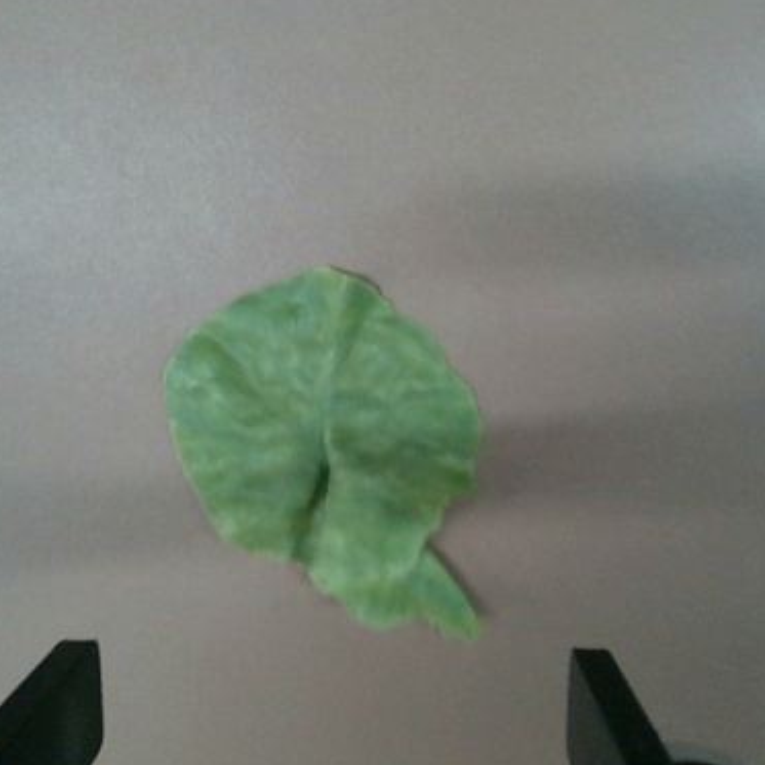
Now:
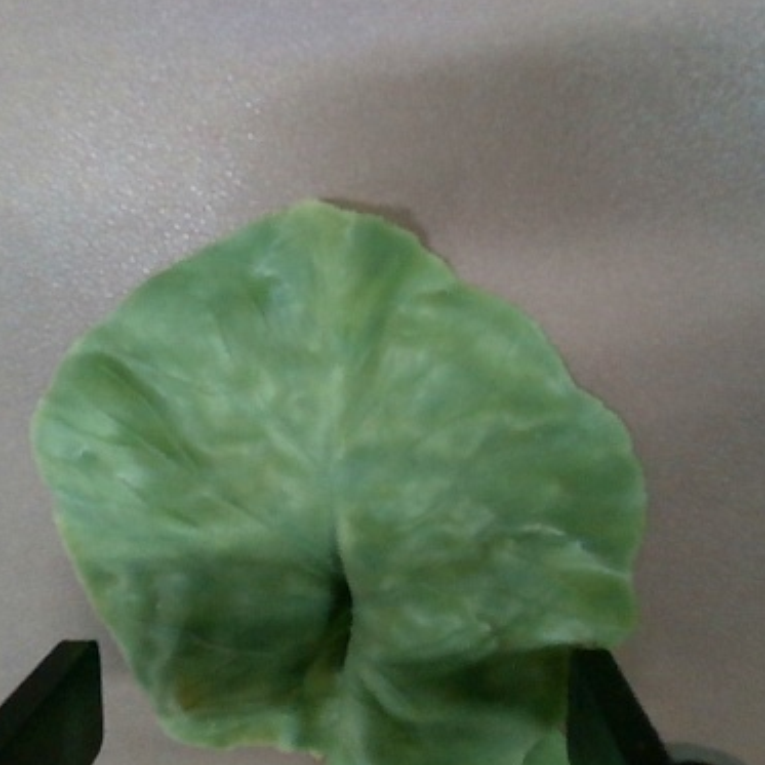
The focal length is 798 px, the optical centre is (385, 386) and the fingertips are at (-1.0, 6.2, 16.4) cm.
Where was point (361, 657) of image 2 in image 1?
[331, 497]
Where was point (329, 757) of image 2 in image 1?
[309, 553]
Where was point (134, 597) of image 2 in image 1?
[208, 468]
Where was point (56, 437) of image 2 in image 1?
[177, 377]
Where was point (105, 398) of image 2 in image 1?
[207, 358]
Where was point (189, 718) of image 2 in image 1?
[238, 528]
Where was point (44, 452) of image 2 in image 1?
[169, 385]
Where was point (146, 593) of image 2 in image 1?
[218, 462]
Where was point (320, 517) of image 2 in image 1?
[316, 426]
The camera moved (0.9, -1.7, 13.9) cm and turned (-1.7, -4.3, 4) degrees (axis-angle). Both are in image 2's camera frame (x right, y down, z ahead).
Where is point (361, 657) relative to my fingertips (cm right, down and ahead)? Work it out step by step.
Match in image 1: (331, 497)
Lens distortion: small
Without the rotation = (331, 497) rotated by (1.7, 4.3, -4) degrees = (398, 474)
Parallax in y = 474 - 657 = -183 px
Pixels from centre = 474 - 386 = 88 px
Depth = (focal length * move down - pixels from centre * move ahead) / parallax = (798 * (-1.7) - 88 * 13.9) / (-183) = (-1356.6 - 1223.2) / (-183) = -2579.8 / (-183) = 14.1 cm
Right of the camera = (x - centre x) * depth / focal length = (361 - 385) * 14.1 / 798 = -0.4 cm
Down from the camera = (y - centre y) * depth / focal length = (657 - 386) * 14.1 / 798 = 4.8 cm
Offset = (right, down, depth) - fingertips = (-0.4, 4.8, 14.1) - (-1.0, 6.2, 16.4) = (0.6, -1.4, -2.3) cm
Between the fingers? maybe
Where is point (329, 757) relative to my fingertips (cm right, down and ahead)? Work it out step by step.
Match in image 1: (309, 553)
Lens distortion: small
Without the rotation = (309, 553) rotated by (1.7, 4.3, -4) degrees = (380, 531)
Parallax in y = 531 - 757 = -226 px
Pixels from centre = 531 - 386 = 145 px
Depth = (focal length * move down - pixels from centre * move ahead) / parallax = (798 * (-1.7) - 145 * 13.9) / (-226) = (-1356.6 - 2015.5) / (-226) = -3372.1 / (-226) = 14.9 cm
Right of the camera = (x - centre x) * depth / focal length = (329 - 385) * 14.9 / 798 = -1.0 cm
Down from the camera = (y - centre y) * depth / focal length = (757 - 386) * 14.9 / 798 = 6.9 cm
Offset = (right, down, depth) - fingertips = (-1.0, 6.9, 14.9) - (-1.0, 6.2, 16.4) = (0.0, 0.7, -1.5) cm
Between the fingers? yes
